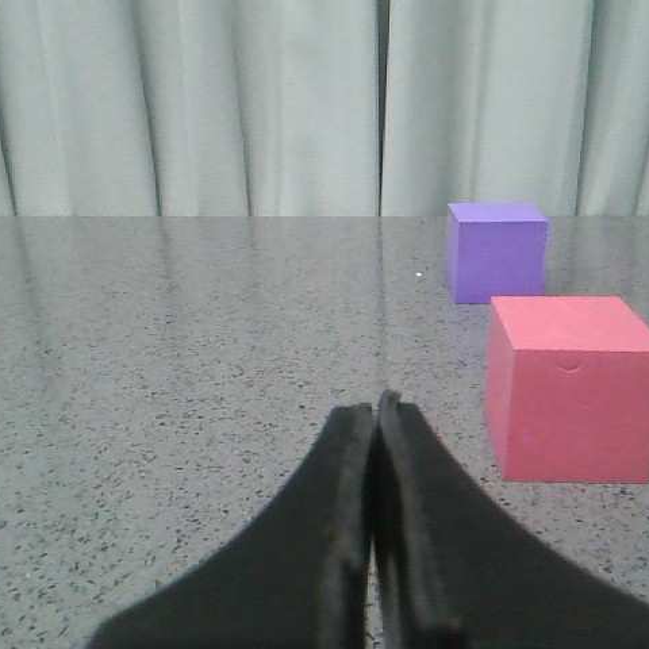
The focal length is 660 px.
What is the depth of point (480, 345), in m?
0.397
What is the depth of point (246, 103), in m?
0.691
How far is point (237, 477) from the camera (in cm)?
27.4
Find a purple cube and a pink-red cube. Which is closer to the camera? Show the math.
Purple cube: at (496, 239), depth: about 44.9 cm
Pink-red cube: at (578, 365), depth: about 25.2 cm
Depths: 25.2 < 44.9
Closer: pink-red cube
